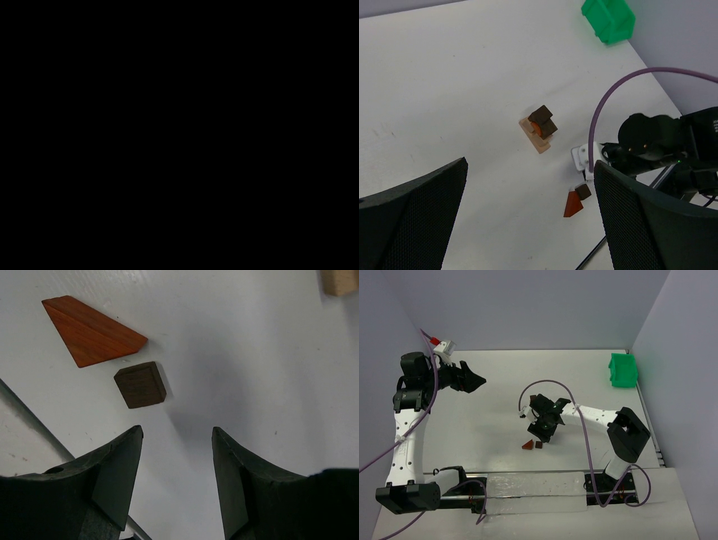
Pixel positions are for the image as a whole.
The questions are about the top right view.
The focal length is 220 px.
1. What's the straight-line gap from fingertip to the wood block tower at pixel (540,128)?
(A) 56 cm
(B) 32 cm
B
